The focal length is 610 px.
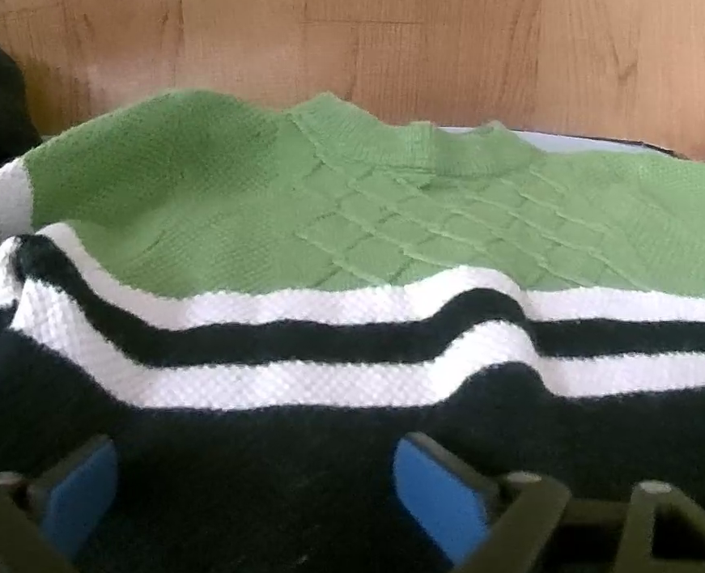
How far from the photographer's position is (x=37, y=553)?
67mm

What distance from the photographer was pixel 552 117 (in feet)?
1.536

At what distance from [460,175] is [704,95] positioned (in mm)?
318

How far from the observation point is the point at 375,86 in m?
0.456

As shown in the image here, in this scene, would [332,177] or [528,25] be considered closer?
[332,177]

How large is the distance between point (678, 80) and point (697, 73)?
0.88 inches

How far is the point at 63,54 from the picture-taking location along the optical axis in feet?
1.376

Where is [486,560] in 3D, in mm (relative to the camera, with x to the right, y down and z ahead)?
(19, 36, 75)

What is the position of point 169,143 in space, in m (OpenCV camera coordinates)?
(-0.085, -0.068, 0.278)

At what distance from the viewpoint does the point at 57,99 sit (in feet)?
1.415

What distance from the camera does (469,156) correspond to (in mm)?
329

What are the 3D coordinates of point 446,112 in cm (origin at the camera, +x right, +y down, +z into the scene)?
(7.6, -13.5, 46.7)

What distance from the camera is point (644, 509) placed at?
0.086m

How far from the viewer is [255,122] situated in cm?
31.5

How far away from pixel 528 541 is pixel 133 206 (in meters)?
0.232

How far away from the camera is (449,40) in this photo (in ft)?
1.446

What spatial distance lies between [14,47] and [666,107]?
21.33 inches

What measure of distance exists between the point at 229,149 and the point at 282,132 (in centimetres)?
3.5

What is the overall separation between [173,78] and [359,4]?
15.3 centimetres
